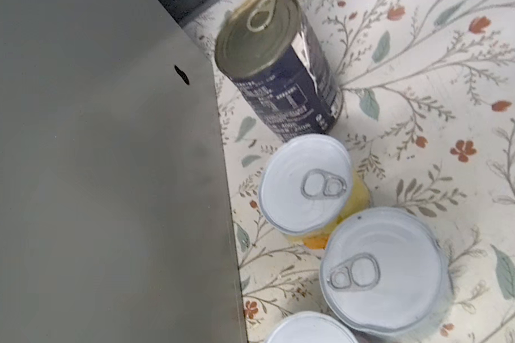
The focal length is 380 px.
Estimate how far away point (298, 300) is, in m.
0.32
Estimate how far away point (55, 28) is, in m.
0.25
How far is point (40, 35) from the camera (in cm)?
23.5
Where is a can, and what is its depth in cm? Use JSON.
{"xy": [269, 56], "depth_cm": 27.9}
